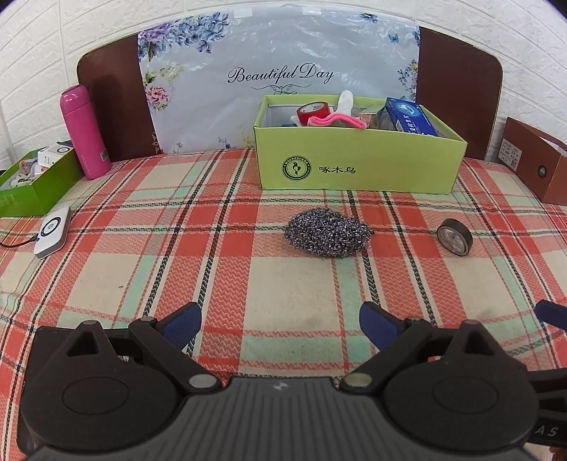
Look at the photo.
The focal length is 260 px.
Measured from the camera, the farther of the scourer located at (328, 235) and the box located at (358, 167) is the box.
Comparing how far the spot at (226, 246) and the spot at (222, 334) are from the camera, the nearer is the spot at (222, 334).
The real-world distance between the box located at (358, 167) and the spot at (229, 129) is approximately 25.6 cm.
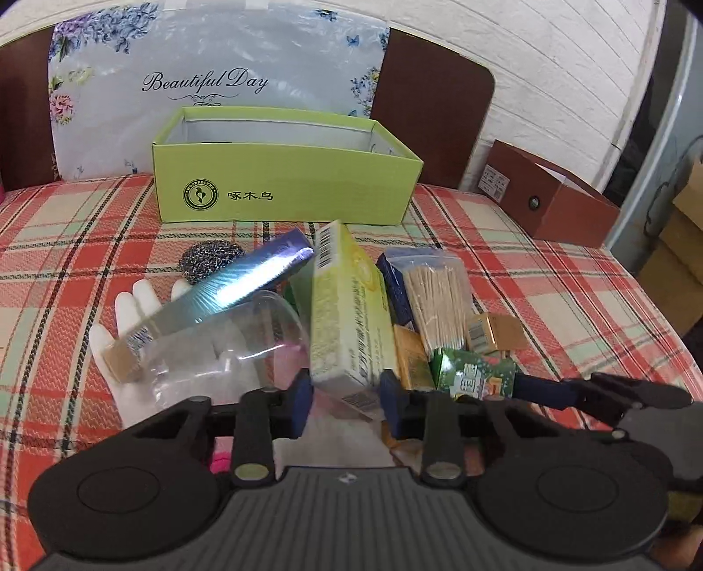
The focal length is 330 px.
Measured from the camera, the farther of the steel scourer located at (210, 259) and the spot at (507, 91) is the spot at (507, 91).
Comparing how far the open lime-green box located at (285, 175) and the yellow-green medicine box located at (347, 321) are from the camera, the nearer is the yellow-green medicine box.
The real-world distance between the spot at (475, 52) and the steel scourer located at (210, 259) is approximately 52.9 cm.
